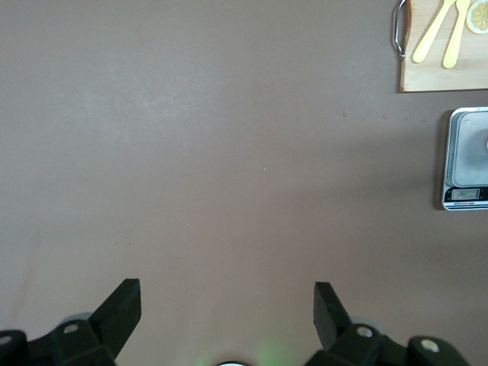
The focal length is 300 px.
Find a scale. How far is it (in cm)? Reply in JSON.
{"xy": [465, 157], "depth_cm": 55.8}
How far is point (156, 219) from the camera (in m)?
0.632
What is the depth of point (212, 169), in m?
0.607
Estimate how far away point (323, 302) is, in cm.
13.0
